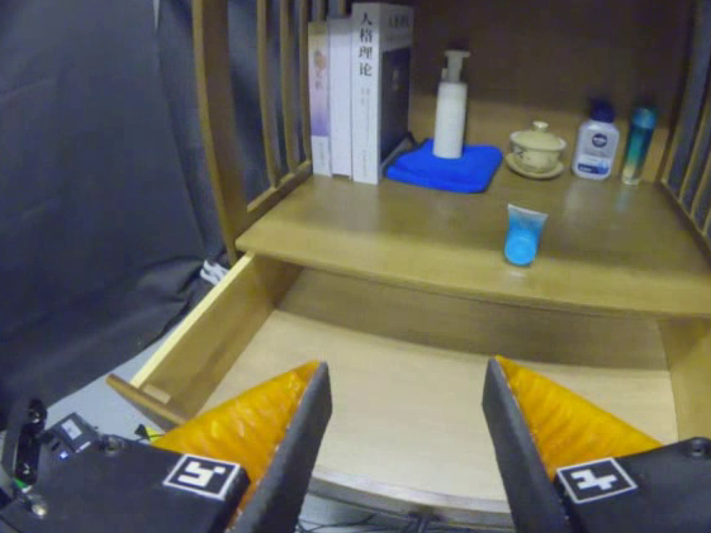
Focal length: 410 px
1. If I'm looking through this camera, how far away is the white pump bottle seen at (451,105)?
51.5cm
2. Give me the range from the camera to the lidded tea cup seen at (536,150).
48.3cm
3. Check whether the distance from the camera to the small blue tube seen at (521,234) exceeds 80cm. (yes/no)
no
4. Which is closest to the camera between the wooden drawer seen at (205,333) and the blue cloth seen at (446,169)?
the wooden drawer
5. Estimate how far the lidded tea cup seen at (536,150) lies from the small white bottle seen at (596,143) in the physical scene.
10.1cm
6. Tell me which of the small white bottle seen at (596,143) and pixel (638,247) sits nearer to the lens.
pixel (638,247)
